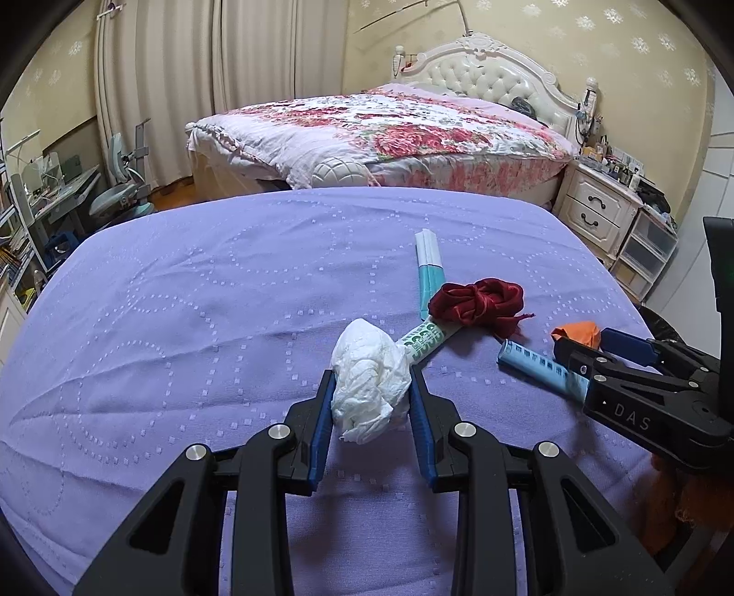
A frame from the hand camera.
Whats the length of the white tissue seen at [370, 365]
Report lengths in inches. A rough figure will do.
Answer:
2 in.
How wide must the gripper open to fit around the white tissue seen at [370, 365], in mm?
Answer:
28 mm.
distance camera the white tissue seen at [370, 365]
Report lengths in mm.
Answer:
101 mm.
